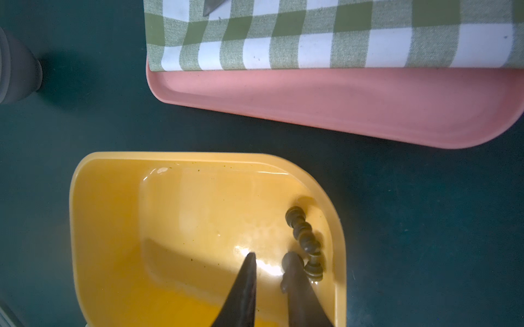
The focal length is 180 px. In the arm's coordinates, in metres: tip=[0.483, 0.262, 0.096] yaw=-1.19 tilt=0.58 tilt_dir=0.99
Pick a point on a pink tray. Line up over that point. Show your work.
Pink tray: at (446, 108)
Where the gripper would land: (292, 225)
Error right in the picture ≈ 0.103 m
Error up in the picture ≈ 0.084 m
Picture right, in the arm's axes = (cos(yaw), sin(yaw)) = (cos(-1.19), sin(-1.19)) = (0.372, -0.928)
Picture up, in the arm's axes = (-sin(yaw), cos(yaw)) = (0.928, 0.372)
Move = error right · picture right + error up · picture up = 0.103 · (0.372, -0.928) + 0.084 · (0.928, 0.372) = (0.116, -0.064) m
New position = tip + move = (0.483, 0.262) + (0.116, -0.064) = (0.599, 0.198) m
Distance to move = √(0.116² + (-0.064)²) = 0.132 m
Lined up before moving (within 0.02 m)? 0.132 ≥ 0.02, so no
